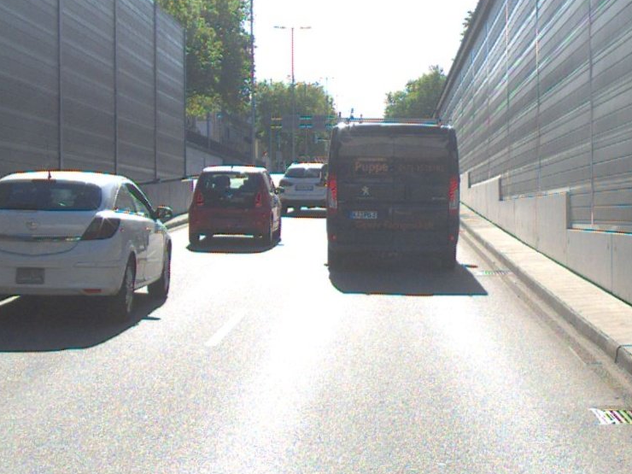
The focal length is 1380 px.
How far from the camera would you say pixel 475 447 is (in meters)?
7.86

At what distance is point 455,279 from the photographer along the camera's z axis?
62.7ft

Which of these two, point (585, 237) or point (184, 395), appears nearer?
point (184, 395)

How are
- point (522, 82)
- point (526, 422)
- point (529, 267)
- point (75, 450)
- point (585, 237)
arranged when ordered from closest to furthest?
point (75, 450) < point (526, 422) < point (585, 237) < point (529, 267) < point (522, 82)

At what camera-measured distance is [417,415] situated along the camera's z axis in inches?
346

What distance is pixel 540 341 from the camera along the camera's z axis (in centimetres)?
1237

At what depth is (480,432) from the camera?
8225mm

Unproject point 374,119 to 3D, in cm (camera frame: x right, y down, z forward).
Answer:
(92, -177, 2157)

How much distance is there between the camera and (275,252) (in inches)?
973

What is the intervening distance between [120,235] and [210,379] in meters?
3.46

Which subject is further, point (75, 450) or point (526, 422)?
point (526, 422)

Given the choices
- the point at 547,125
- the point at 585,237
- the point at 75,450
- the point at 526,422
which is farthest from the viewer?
the point at 547,125

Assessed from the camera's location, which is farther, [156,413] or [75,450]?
[156,413]

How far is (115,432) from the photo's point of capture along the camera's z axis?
8.13 meters

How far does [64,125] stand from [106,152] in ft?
11.9

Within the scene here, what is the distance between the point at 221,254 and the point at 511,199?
792 centimetres

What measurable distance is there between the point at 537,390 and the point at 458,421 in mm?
1274

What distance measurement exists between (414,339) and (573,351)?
1.51 metres

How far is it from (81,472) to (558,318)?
822cm

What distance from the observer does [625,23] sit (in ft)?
48.8

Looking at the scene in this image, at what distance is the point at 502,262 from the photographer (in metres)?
22.1

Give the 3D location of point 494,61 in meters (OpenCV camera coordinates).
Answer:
(4.36, -4.06, 33.24)

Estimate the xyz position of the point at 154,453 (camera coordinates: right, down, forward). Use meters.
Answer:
(-0.88, 1.13, 7.65)
